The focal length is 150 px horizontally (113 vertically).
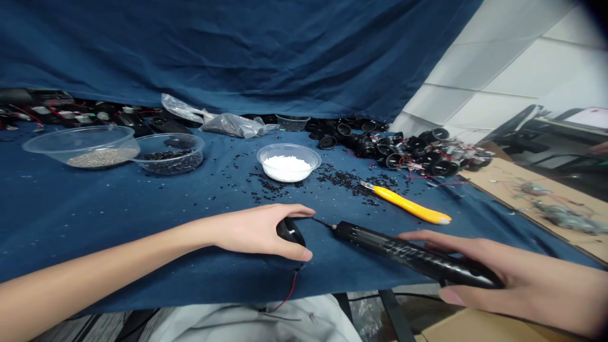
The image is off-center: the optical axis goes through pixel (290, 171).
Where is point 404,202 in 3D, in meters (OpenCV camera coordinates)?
(0.231, 0.083, 0.308)

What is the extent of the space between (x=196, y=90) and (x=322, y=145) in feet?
1.60

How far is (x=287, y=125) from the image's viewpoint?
0.61m

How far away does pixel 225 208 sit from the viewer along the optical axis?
0.26 meters

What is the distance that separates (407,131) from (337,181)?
1.766 ft

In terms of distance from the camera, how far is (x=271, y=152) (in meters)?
0.40

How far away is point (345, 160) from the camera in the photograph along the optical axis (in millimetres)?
455

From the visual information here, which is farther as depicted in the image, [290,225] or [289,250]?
[290,225]

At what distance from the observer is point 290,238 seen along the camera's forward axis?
173mm

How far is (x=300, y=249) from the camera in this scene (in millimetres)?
163

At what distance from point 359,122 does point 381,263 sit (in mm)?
687

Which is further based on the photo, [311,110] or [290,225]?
[311,110]

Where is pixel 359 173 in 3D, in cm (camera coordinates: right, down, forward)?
(18.3, 0.8, 40.1)

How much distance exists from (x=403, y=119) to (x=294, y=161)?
23.97 inches

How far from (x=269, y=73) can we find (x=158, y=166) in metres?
0.48

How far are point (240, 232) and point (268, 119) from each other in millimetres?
569

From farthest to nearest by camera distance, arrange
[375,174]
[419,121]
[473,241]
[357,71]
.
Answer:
[419,121] > [357,71] > [375,174] > [473,241]

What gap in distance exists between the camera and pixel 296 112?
1.929ft

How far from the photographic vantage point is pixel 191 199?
0.27 metres

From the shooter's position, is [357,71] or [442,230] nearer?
[442,230]

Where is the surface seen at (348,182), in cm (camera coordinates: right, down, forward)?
(13.9, 3.6, 36.4)

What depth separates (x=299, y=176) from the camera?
0.32 metres

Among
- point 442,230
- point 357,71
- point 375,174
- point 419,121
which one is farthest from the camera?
point 419,121
